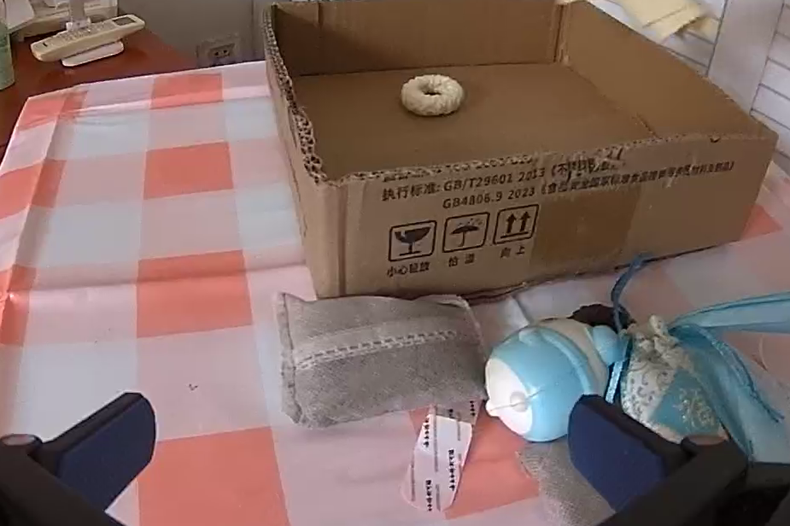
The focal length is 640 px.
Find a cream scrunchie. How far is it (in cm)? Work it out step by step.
Position in the image: (431, 96)
Edge pixels: (400, 96), (465, 96)
Apparent span = 465 − 400 = 65 px
True span ≈ 4.4 cm
Distance from the camera = focal length × true span ÷ apparent span = 640 × 4.4 ÷ 65 = 43.3 cm
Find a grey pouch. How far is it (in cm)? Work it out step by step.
Position in the image: (378, 359)
Edge pixels: (382, 297), (382, 415)
Apparent span = 415 − 297 = 118 px
True span ≈ 4.9 cm
Distance from the camera = focal length × true span ÷ apparent span = 640 × 4.9 ÷ 118 = 26.6 cm
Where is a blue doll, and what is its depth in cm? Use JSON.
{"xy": [549, 381], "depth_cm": 21.7}
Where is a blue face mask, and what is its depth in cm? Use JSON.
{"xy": [763, 312], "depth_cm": 22.8}
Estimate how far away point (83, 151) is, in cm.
39.6
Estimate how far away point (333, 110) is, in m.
0.420
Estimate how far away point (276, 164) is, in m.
0.391
